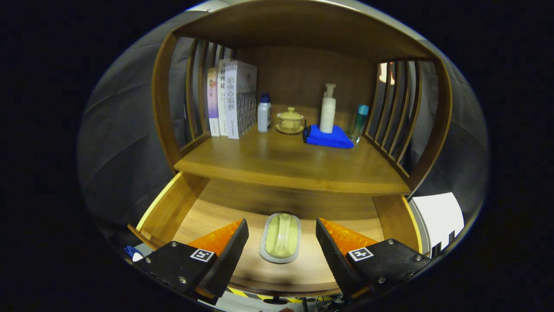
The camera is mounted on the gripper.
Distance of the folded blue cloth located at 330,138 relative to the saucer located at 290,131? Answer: The vector from the saucer located at 290,131 to the folded blue cloth located at 330,138 has a length of 119 mm.
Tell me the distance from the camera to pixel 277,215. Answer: The distance between the lens and pixel 277,215 is 265 mm.
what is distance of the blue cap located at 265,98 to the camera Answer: The image puts the blue cap located at 265,98 at a depth of 358 mm.
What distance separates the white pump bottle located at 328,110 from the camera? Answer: Looking through the camera, the white pump bottle located at 328,110 is about 388 mm away.
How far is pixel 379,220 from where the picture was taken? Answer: The estimated depth of pixel 379,220 from the camera is 265 mm.
